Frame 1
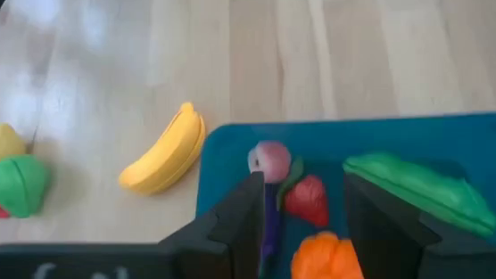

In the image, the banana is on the left.
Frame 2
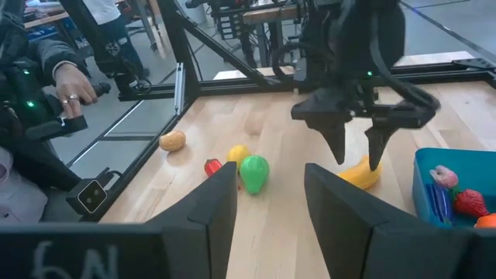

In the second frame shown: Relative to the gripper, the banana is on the right.
